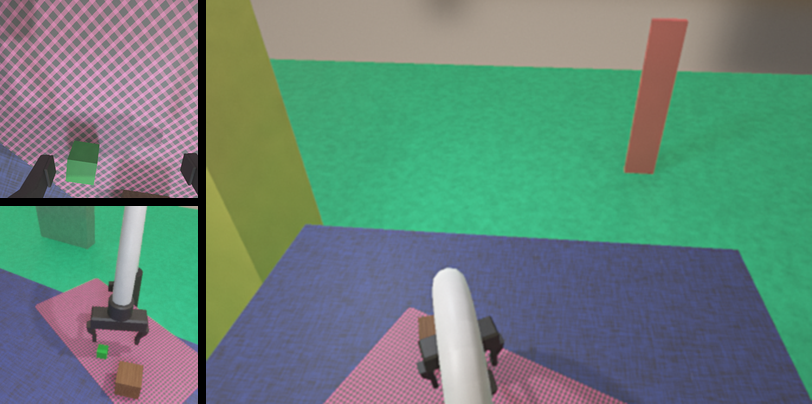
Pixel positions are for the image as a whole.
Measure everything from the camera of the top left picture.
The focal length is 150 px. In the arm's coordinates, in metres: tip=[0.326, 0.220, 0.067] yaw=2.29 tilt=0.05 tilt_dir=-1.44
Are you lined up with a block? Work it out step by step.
Block: pixel (82, 163)
Spot straight below the gripper: (117, 136)
Error right in the image ≈ -0.033 m
Error up in the image ≈ -0.010 m
Image right, in the arm's axes = (cos(yaw), sin(yaw)) = (cos(2.29), sin(2.29)) = (-0.659, 0.752)
Image up, in the arm's axes = (-sin(yaw), cos(yaw)) = (-0.752, -0.659)
Move = error right × image right + error up × image up = -0.033 × (-0.659, 0.752) + (-0.010) × (-0.752, -0.659) = (0.029, -0.018) m
Goal = tip + move = (0.326, 0.220) + (0.029, -0.018) = (0.355, 0.202) m
Length of the move = √(0.029² + (-0.018)²) = 0.034 m
Lined up (within 0.02 m)? 0.034 ≥ 0.02, so no
